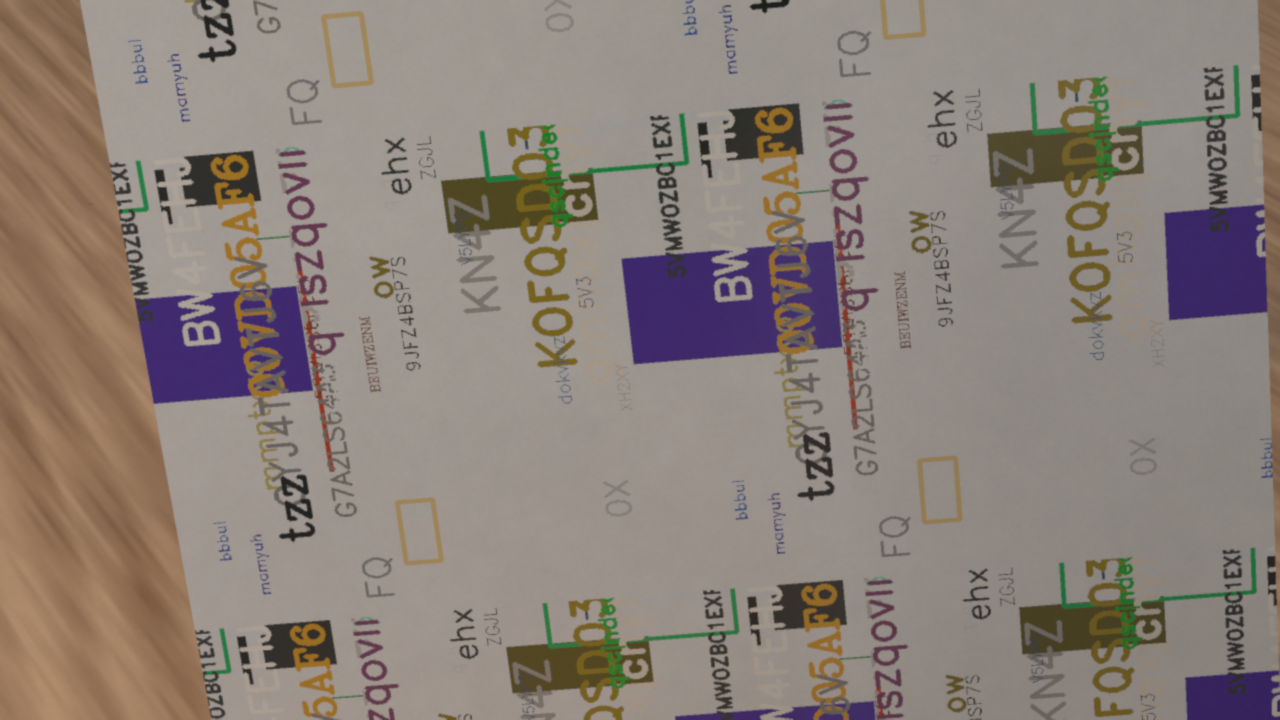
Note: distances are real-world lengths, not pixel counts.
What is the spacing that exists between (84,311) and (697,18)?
1.708 ft

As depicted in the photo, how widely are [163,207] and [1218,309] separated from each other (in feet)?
0.588

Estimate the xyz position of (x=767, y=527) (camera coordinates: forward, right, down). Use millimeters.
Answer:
(658, 22, 29)

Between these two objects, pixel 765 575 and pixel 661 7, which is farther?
pixel 765 575

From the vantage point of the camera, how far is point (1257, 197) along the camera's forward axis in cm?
62.8

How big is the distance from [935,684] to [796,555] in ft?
0.120

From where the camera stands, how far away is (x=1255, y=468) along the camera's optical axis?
2.135 feet

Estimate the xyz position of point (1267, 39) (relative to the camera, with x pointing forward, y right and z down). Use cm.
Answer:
(119.5, 20.0, -10.2)

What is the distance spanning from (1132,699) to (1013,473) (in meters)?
0.051

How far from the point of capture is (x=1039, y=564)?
0.660 meters

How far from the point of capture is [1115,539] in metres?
0.658

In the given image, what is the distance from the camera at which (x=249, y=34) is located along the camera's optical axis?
2.029ft

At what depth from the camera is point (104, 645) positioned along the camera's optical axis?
0.929 meters

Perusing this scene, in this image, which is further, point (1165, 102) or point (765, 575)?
point (765, 575)

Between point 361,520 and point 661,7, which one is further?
point 361,520

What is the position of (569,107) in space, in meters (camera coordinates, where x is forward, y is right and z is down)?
(0.623, -0.012, -0.042)

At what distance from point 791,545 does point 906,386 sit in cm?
3.7

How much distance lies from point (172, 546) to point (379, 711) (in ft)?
0.994

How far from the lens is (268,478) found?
25.83 inches

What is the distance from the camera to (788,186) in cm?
62.9

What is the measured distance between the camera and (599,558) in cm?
66.2
